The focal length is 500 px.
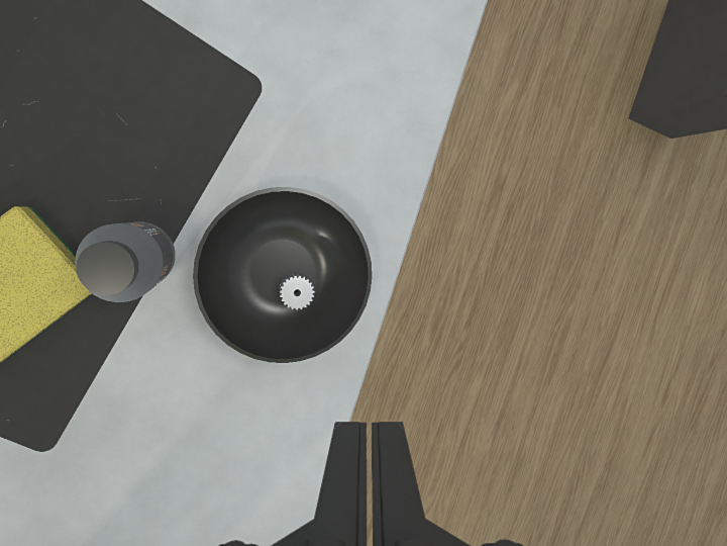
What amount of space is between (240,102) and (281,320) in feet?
0.559

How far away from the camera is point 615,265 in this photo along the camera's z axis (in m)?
1.568

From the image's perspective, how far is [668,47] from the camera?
1.438m

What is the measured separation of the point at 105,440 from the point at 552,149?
1.413 metres

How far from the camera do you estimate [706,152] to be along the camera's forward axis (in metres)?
1.597

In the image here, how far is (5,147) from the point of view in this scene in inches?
13.69

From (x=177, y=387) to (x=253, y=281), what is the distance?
10.3 centimetres

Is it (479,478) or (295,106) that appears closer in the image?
(295,106)

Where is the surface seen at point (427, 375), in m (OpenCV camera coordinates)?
(0.188, 0.301, 1.463)

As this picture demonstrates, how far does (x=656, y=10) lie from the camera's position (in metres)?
1.498

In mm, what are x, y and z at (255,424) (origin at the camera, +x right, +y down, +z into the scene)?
(-89, 125, 412)

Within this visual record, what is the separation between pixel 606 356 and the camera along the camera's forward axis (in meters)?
1.600

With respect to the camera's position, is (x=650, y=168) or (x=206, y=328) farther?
(x=650, y=168)

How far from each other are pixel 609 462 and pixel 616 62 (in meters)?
1.266

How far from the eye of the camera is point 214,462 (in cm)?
40.7

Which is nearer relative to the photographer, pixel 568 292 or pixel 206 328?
pixel 206 328

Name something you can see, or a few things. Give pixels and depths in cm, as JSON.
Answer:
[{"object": "bowl", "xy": [271, 253], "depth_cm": 39.4}, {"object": "bottle", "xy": [124, 260], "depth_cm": 28.2}, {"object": "gear", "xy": [298, 295], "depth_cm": 38.4}]

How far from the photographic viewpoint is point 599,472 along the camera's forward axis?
5.401 ft
